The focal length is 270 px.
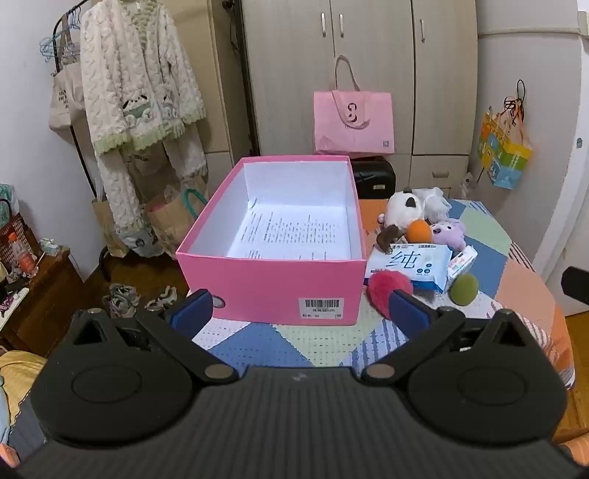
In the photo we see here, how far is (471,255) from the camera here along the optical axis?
0.347m

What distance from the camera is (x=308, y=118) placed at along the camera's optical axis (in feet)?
3.670

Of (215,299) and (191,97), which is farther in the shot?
(191,97)

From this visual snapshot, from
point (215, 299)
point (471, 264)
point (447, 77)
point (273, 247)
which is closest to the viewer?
point (215, 299)

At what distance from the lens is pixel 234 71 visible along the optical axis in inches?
47.91

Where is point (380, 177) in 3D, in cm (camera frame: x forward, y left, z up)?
(102.5, -31.8, 19.6)

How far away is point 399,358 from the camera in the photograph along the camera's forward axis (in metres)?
0.064

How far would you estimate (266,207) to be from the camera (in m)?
0.562

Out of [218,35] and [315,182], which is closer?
[315,182]

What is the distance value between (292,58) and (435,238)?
94.2 centimetres

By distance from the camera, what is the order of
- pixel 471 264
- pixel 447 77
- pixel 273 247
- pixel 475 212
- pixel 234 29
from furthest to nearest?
pixel 234 29 > pixel 447 77 > pixel 475 212 > pixel 273 247 > pixel 471 264

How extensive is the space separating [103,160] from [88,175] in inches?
24.69

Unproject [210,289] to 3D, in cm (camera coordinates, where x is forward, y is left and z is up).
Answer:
(30.6, 10.3, -7.2)

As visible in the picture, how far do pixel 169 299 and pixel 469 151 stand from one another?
167.5 cm

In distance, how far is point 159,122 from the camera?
89.0 cm

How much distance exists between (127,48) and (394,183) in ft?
3.752

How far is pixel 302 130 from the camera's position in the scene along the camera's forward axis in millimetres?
1149

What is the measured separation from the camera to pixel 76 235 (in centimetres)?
112.8

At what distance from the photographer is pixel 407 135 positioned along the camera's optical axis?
1.151 meters

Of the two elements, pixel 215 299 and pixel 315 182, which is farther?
pixel 315 182

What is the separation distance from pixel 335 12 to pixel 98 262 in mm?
1741

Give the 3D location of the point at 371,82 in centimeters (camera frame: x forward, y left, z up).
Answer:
(102.1, -31.1, 61.5)

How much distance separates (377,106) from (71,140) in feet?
4.998
